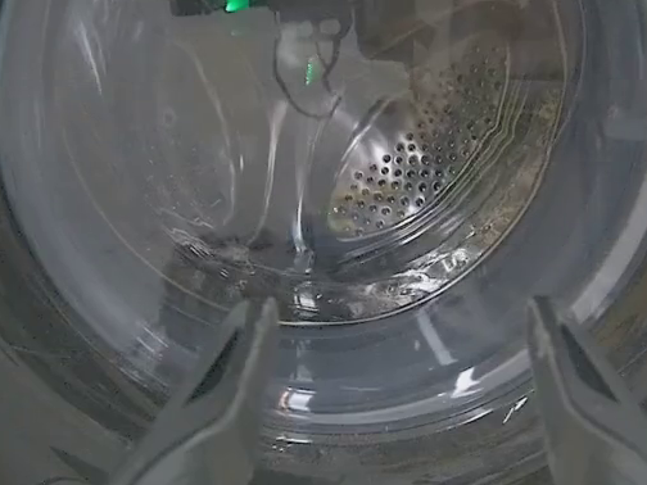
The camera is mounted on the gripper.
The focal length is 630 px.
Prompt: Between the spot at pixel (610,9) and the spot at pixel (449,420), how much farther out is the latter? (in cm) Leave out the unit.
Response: 6

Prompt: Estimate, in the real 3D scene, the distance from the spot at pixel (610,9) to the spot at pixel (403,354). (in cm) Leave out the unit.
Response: 22

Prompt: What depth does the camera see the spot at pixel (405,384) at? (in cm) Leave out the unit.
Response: 37

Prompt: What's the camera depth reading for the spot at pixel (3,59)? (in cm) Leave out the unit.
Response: 29

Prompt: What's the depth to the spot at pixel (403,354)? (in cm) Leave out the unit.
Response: 38

